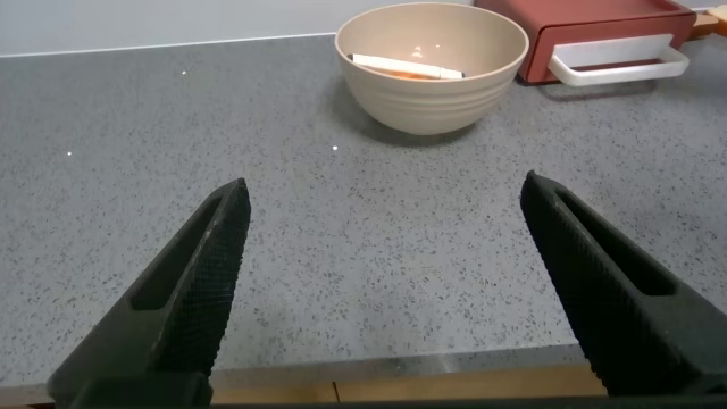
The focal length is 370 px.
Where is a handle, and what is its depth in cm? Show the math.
Pixel: (634, 49)
Edges: (549, 67), (681, 54)
Size in pixels = √((681 − 549)² + (67 − 54)²) = 133 px
Actual size ≈ 15.8 cm
Distance = focal length × actual size ÷ size in pixels = 370 × 15.8 ÷ 133 = 44.0 cm
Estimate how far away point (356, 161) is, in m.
0.394
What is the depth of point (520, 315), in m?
0.269
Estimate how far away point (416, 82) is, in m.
0.329
